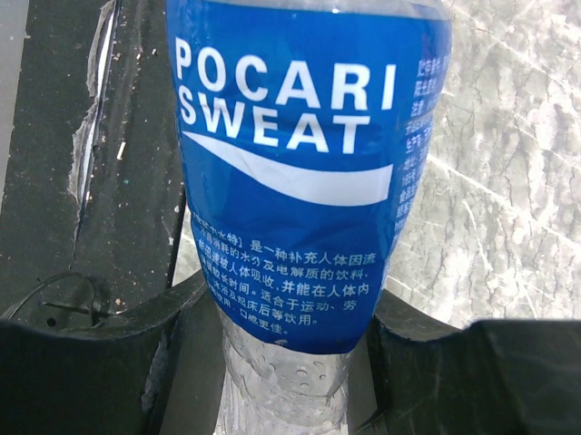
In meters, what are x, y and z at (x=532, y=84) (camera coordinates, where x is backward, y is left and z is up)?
(-0.211, -0.140, 0.078)

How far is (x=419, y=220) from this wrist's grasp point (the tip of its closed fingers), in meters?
0.107

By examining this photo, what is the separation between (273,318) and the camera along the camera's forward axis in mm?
71

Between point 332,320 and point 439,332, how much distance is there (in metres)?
0.020

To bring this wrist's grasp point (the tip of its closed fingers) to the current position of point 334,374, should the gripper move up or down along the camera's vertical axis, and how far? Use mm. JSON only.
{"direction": "down", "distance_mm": 18}

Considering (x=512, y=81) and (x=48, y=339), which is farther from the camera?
(x=512, y=81)

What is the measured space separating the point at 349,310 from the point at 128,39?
0.748 feet

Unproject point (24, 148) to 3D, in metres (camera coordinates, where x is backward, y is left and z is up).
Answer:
(-0.225, 0.174, 0.043)

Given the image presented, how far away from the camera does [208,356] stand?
10.3 centimetres

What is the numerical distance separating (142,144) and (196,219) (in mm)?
174

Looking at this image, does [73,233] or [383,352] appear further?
[73,233]

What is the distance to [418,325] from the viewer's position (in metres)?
0.073

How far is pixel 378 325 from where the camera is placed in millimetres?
75

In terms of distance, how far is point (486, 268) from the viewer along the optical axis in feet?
0.714

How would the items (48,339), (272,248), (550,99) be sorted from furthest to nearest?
(550,99)
(272,248)
(48,339)

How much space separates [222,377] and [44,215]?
0.180m

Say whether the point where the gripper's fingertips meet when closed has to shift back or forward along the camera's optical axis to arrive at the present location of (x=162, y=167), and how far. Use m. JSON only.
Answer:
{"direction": "forward", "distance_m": 0.075}

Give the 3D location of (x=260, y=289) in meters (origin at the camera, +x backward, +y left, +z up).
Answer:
(-0.069, 0.007, -0.014)

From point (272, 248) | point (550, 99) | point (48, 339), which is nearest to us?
point (48, 339)

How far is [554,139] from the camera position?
0.211 metres

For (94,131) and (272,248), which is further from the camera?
(94,131)

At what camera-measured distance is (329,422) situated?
0.099 metres

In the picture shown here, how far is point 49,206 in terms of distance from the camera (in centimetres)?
22.6

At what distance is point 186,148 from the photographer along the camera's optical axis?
0.065 metres

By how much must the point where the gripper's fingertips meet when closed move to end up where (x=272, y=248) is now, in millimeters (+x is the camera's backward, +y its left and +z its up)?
(86, -1, 13)

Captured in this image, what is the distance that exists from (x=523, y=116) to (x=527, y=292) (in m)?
0.107

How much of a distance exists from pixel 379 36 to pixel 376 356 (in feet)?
0.184
